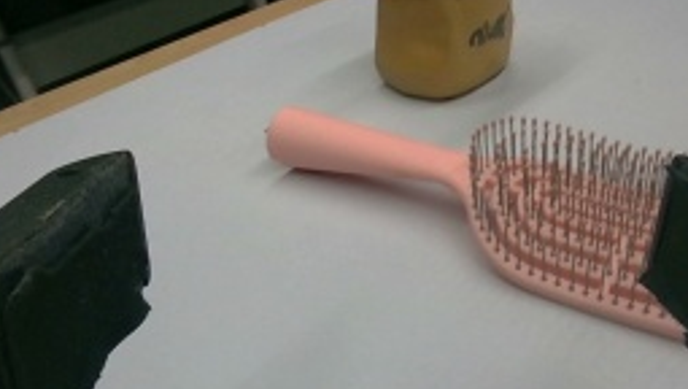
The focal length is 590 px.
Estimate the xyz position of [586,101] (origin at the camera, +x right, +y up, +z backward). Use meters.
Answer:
(0.131, 0.050, -0.313)

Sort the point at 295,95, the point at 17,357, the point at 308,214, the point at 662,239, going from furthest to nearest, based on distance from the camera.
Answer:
1. the point at 295,95
2. the point at 308,214
3. the point at 662,239
4. the point at 17,357

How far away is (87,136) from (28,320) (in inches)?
12.75

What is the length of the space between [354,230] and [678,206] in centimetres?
17.5

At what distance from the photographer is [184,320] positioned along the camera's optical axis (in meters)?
0.223

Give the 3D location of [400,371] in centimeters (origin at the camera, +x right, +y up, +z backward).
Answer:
(1.9, -5.8, -19.1)

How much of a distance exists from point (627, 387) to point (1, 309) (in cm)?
17.1

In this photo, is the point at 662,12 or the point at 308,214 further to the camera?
the point at 662,12

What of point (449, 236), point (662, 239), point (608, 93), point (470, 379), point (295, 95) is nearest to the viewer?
point (662, 239)

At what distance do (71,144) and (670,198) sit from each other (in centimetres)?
34.8

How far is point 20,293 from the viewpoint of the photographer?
68mm

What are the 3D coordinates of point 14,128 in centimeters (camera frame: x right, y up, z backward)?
(-23.4, 4.7, -42.2)

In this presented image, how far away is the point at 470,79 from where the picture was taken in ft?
1.078

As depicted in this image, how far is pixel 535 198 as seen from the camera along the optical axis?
0.758 ft

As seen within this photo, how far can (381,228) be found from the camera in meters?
0.252

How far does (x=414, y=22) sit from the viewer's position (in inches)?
12.40

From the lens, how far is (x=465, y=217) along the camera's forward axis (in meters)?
0.250

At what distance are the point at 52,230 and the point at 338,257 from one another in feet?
0.557

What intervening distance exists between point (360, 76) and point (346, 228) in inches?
5.99

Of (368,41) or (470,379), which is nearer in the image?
(470,379)

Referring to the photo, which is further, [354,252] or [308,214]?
[308,214]

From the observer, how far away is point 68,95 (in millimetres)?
465

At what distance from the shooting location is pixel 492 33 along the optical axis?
325 millimetres
